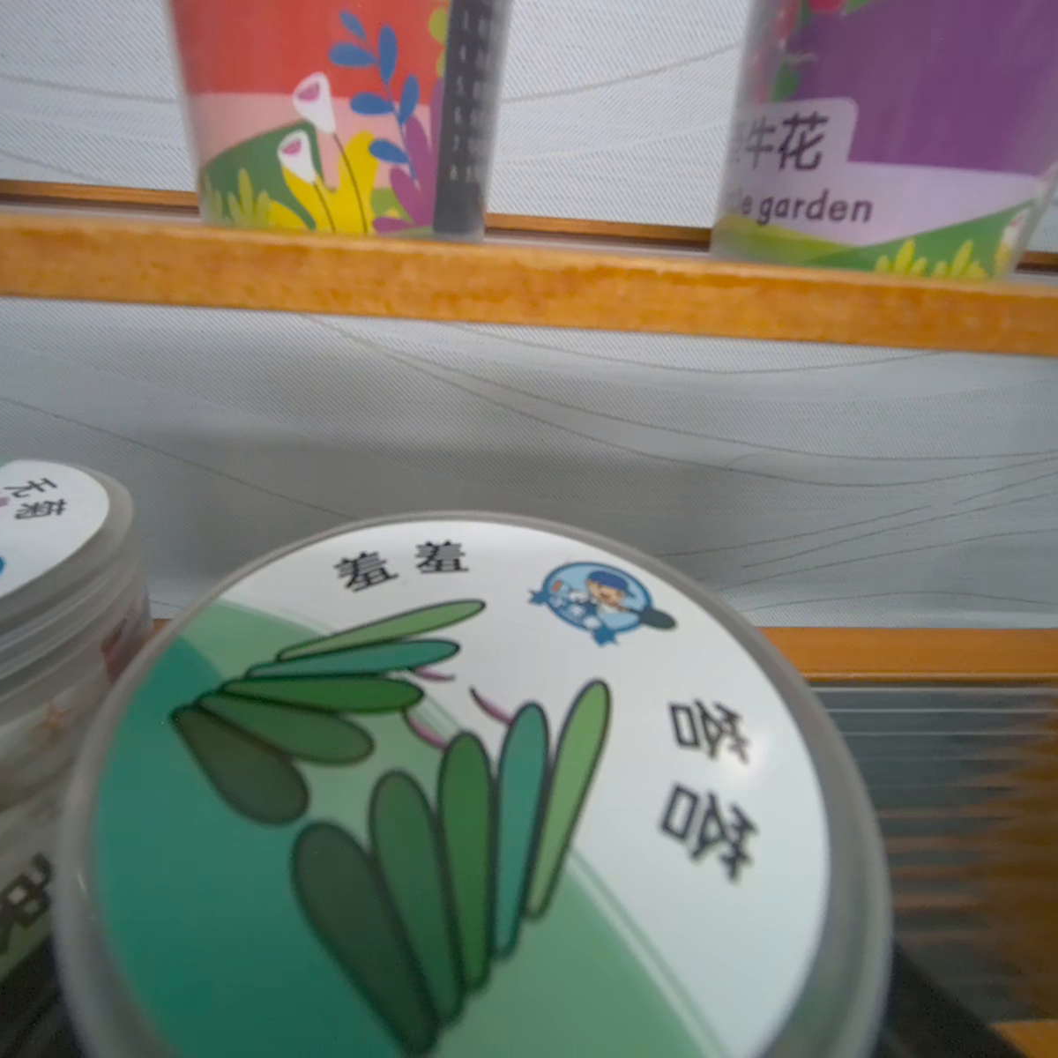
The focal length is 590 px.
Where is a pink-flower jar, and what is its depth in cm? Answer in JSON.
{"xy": [341, 97], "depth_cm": 8.5}
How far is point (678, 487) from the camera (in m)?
0.449
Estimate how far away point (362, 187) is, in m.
0.091
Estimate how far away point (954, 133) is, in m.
0.091
